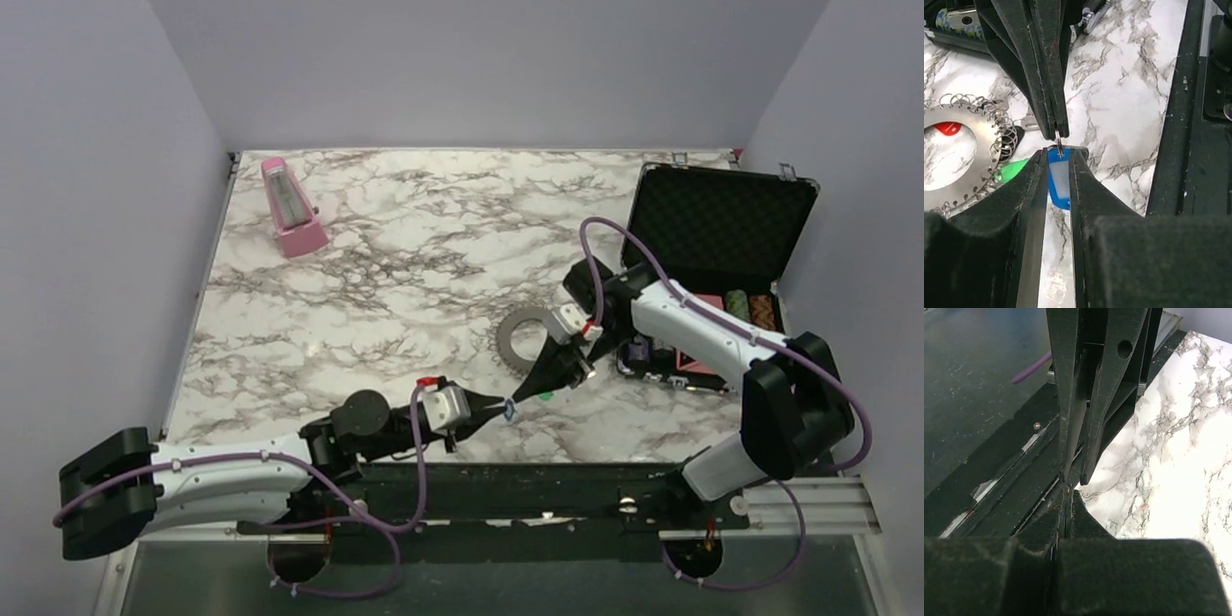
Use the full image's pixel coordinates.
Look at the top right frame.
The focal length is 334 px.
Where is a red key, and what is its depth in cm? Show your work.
Position in the image: (948, 129)
Edge pixels: (936, 129), (960, 129)
Apparent size = 960 - 936 = 24 px
Actual size ~ 2.9 cm
Distance from the camera = focal length * actual size / apparent size = 334 * 2.9 / 24 = 40.4 cm
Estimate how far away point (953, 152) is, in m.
0.365
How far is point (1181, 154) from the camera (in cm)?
34.7
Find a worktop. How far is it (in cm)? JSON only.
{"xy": [1113, 80], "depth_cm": 42.0}
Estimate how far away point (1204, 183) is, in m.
0.319
